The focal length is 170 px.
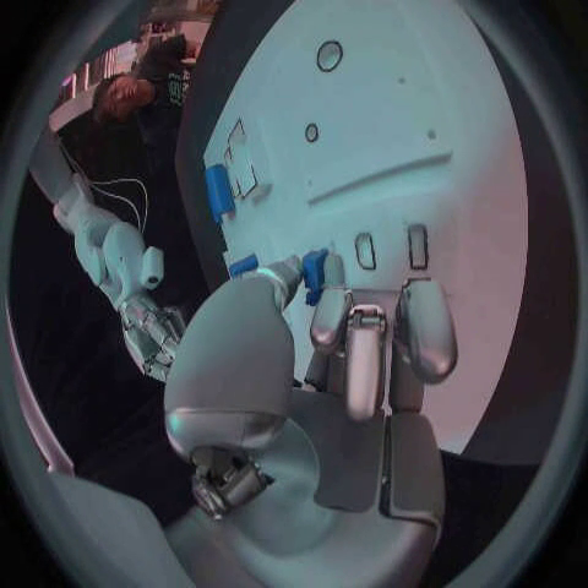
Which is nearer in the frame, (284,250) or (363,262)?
(363,262)

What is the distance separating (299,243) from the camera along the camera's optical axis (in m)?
0.161

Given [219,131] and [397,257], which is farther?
[219,131]

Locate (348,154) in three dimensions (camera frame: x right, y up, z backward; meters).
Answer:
(0.036, 0.076, -0.096)

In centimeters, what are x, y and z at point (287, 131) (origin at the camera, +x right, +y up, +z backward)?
(-0.8, 11.6, -12.1)

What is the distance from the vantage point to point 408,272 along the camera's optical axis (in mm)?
97

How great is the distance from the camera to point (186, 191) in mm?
389

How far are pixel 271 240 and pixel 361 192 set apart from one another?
0.116m

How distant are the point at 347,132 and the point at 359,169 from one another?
0.076 ft

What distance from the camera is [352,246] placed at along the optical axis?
122mm

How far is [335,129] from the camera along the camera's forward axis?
0.308 feet

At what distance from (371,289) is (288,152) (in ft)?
0.397

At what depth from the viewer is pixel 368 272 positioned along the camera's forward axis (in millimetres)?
119

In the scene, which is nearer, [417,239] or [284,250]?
[417,239]

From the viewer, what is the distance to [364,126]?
0.081m

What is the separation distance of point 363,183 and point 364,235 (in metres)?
0.031

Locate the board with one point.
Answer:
(404,110)

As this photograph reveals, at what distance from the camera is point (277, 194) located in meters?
0.161
